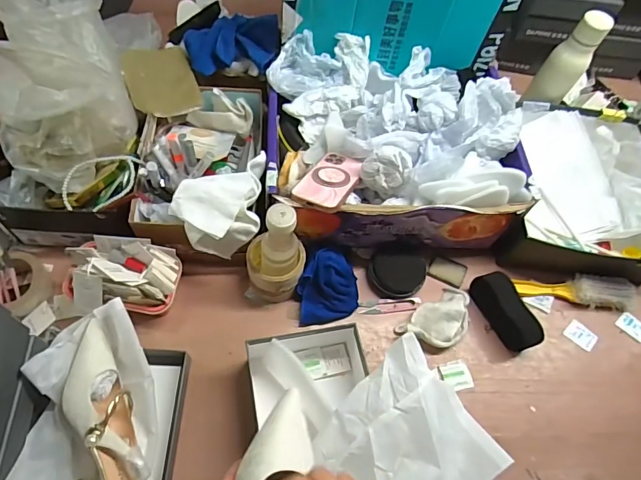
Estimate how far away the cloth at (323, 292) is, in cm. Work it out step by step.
Edges: (324, 247), (324, 324)
True size parallel to the image plane: about 12.3 cm
Size in pixels = 324 - 247 = 77 px
Focal length: about 430 px
Depth = focal length * true size / size in pixels = 430 * 12.3 / 77 = 68.7 cm
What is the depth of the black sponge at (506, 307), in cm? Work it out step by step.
Edges: (482, 275), (531, 347)
True size parallel to the image plane: about 14.0 cm
Size in pixels = sqrt((531 - 482)^2 + (347 - 275)^2) = 87 px
Depth = focal length * true size / size in pixels = 430 * 14.0 / 87 = 69.2 cm
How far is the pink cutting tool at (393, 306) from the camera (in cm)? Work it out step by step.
Edges: (357, 308), (420, 304)
True size parallel to the image plane: about 10.3 cm
Size in pixels = sqrt((420 - 357)^2 + (308 - 304)^2) = 63 px
Depth = focal length * true size / size in pixels = 430 * 10.3 / 63 = 70.3 cm
